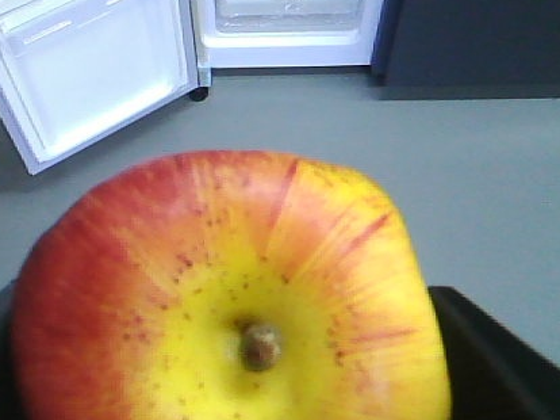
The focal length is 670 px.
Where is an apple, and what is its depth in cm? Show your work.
Position in the image: (227, 344)
Edge pixels: (11, 330), (437, 330)
Apparent size = 437 - 11 = 426 px
Physical size ≈ 6.3 cm
Depth = focal length · physical size / apparent size = 670 · 6.3 / 426 = 9.9 cm
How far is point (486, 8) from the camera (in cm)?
118.6
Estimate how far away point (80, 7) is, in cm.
99.9
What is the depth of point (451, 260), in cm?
118.9
